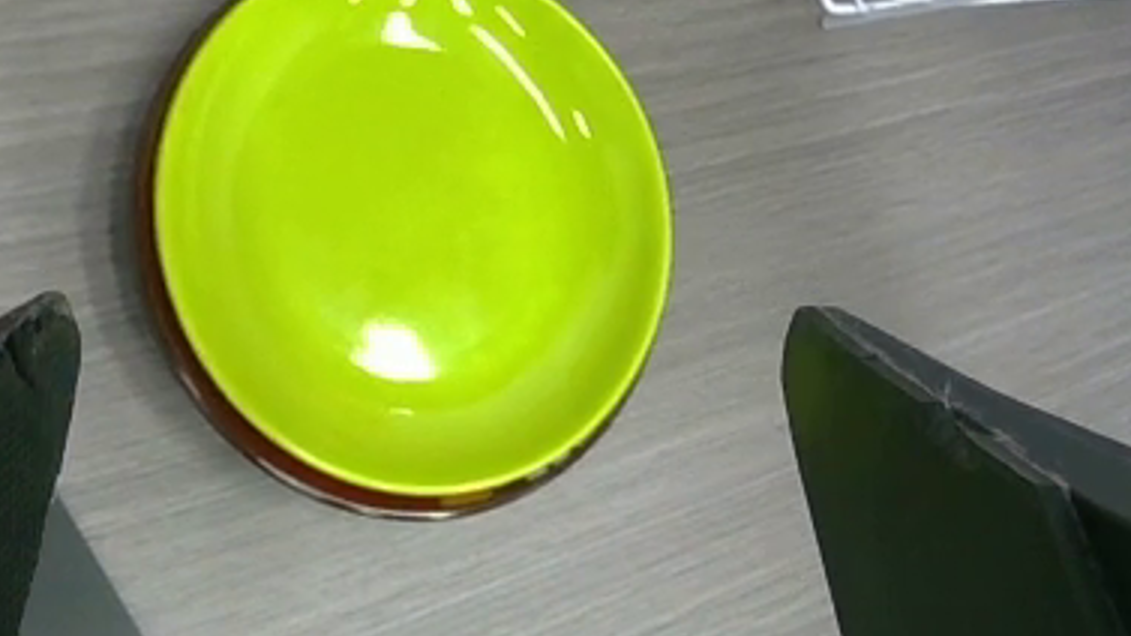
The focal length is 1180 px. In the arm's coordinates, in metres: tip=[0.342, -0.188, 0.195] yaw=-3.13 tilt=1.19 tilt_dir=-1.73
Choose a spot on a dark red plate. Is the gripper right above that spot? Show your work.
Dark red plate: at (232, 415)
Spot straight below the gripper: (175, 421)
Error right in the picture ≈ 0.010 m
Error up in the picture ≈ 0.000 m
Picture right, in the arm's axes = (cos(yaw), sin(yaw)) = (cos(-3.13), sin(-3.13)) = (-1.000, -0.012)
Picture up, in the arm's axes = (-sin(yaw), cos(yaw)) = (0.012, -1.000)
Move = error right × picture right + error up × picture up = 0.010 × (-1.000, -0.012) + 0.000 × (0.012, -1.000) = (-0.010, 0.000) m
New position = tip + move = (0.342, -0.188) + (-0.010, 0.000) = (0.332, -0.188) m
Distance to move = √((-0.010)² + 0.000²) = 0.010 m
Lined up (within 0.02 m)? 0.010 < 0.02, so yes
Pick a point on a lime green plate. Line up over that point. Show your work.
Lime green plate: at (412, 220)
Spot straight below the gripper: (175, 421)
Error right in the picture ≈ 0.060 m
Error up in the picture ≈ 0.056 m
Picture right, in the arm's axes = (cos(yaw), sin(yaw)) = (cos(-3.13), sin(-3.13)) = (-1.000, -0.012)
Picture up, in the arm's axes = (-sin(yaw), cos(yaw)) = (0.012, -1.000)
Move = error right × picture right + error up × picture up = 0.060 × (-1.000, -0.012) + 0.056 × (0.012, -1.000) = (-0.059, -0.057) m
New position = tip + move = (0.342, -0.188) + (-0.059, -0.057) = (0.283, -0.245) m
Distance to move = √((-0.059)² + (-0.057)²) = 0.082 m
Lined up before moving (within 0.02 m)? 0.082 ≥ 0.02, so no
